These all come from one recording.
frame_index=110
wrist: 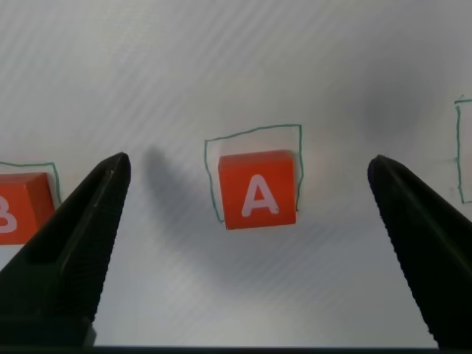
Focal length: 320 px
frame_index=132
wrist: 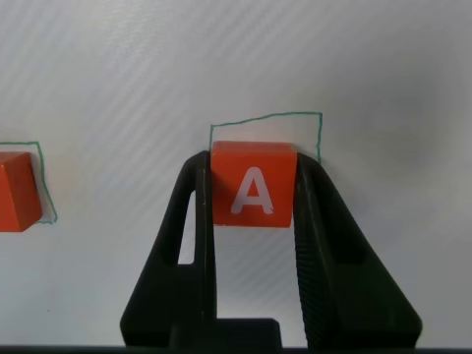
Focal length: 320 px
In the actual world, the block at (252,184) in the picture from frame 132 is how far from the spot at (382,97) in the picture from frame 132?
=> 5.7 cm
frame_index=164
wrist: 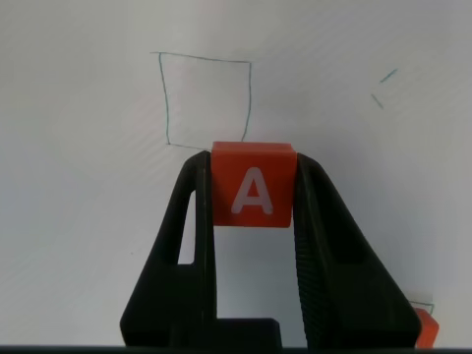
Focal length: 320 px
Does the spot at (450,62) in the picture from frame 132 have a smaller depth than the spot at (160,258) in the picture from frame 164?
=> no
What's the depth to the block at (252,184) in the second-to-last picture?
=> 11.1 cm
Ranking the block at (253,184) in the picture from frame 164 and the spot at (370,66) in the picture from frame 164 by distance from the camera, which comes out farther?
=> the spot at (370,66) in the picture from frame 164
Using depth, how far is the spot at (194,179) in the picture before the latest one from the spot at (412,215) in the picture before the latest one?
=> 9.0 cm
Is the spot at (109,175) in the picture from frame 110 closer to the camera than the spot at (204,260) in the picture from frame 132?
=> no
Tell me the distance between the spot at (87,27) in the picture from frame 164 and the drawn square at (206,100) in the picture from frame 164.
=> 7.3 cm
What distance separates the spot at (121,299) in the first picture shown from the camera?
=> 16.1 cm
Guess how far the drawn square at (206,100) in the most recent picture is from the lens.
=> 17.2 cm
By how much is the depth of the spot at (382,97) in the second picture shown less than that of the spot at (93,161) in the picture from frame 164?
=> 6.2 cm
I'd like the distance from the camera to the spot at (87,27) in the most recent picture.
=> 16.3 cm
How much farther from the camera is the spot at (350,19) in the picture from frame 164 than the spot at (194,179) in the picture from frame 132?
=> 5.4 cm
